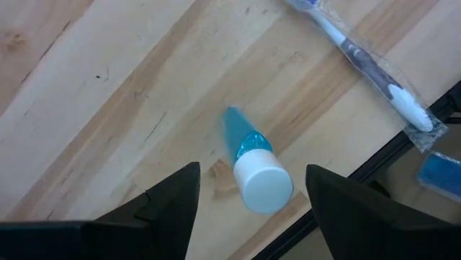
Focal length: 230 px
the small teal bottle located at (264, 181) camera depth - 9.8 cm
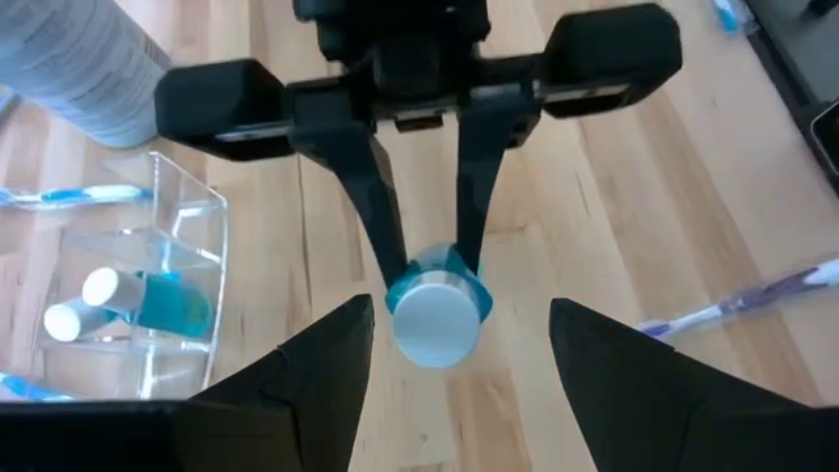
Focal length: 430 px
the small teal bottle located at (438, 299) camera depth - 10.7 cm
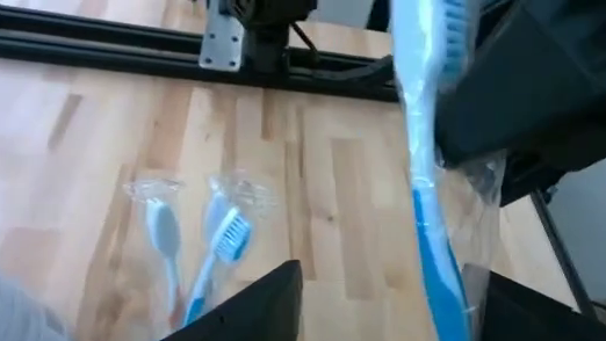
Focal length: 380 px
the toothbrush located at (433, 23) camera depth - 8.5 cm
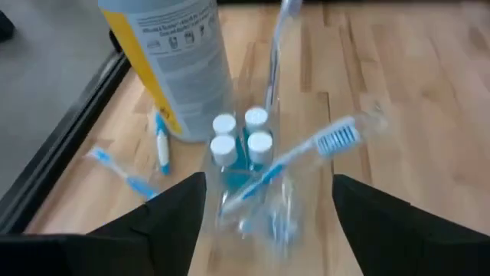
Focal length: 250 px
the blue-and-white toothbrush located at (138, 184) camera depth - 30.6 cm
